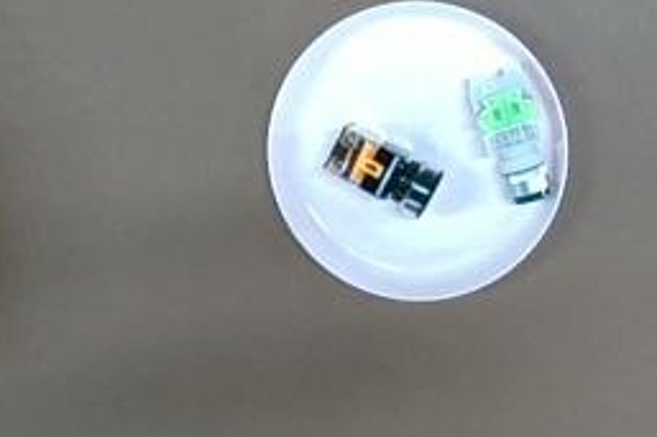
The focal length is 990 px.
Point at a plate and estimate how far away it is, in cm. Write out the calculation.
Pixel: (389, 72)
Opposite edges: (267, 150), (566, 150)
Size in the image = 566 - 267 = 299 px
Physical size ~ 18.4 cm
Distance = focal length * physical size / size in the image = 990 * 18.4 / 299 = 60.9 cm
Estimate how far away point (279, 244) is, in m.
0.637
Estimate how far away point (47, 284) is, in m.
0.647
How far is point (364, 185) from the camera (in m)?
0.594
